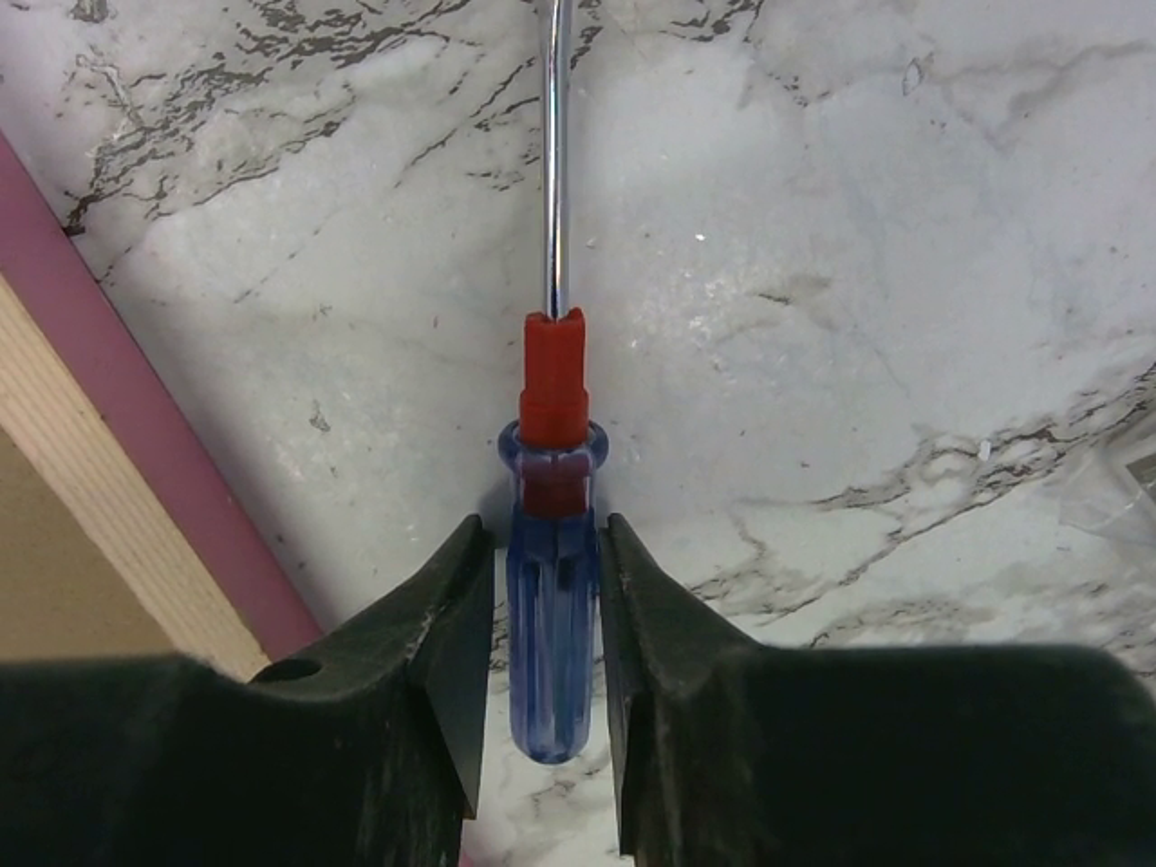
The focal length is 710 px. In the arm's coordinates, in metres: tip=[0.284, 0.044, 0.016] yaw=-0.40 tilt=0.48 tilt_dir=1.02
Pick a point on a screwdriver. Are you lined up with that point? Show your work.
Screwdriver: at (551, 450)
Going straight down, the gripper lands at: (555, 531)
Offset right in the image ≈ 0.000 m
Offset up in the image ≈ 0.024 m
Image right, in the arm's axes = (cos(yaw), sin(yaw)) = (cos(-0.40), sin(-0.40)) = (0.921, -0.389)
Image up, in the arm's axes = (-sin(yaw), cos(yaw)) = (0.389, 0.921)
Move = offset right * image right + offset up * image up = 0.000 * (0.921, -0.389) + 0.024 * (0.389, 0.921) = (0.009, 0.022) m
Target = tip + move = (0.284, 0.044) + (0.009, 0.022) = (0.293, 0.066) m
Length of the move = sqrt(0.009^2 + 0.022^2) = 0.024 m
Lined up (within 0.02 m)? 0.024 >= 0.02, so no
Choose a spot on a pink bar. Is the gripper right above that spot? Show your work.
Pink bar: at (42, 266)
Going straight down, the gripper lands at: (555, 531)
Offset right in the image ≈ -0.080 m
Offset up in the image ≈ 0.060 m
Image right, in the arm's axes = (cos(yaw), sin(yaw)) = (cos(-0.40), sin(-0.40)) = (0.921, -0.389)
Image up, in the arm's axes = (-sin(yaw), cos(yaw)) = (0.389, 0.921)
Move = offset right * image right + offset up * image up = -0.080 * (0.921, -0.389) + 0.060 * (0.389, 0.921) = (-0.050, 0.086) m
Target = tip + move = (0.284, 0.044) + (-0.050, 0.086) = (0.234, 0.130) m
Length of the move = sqrt((-0.050)^2 + 0.086^2) = 0.099 m
Lined up (within 0.02 m)? 0.099 >= 0.02, so no
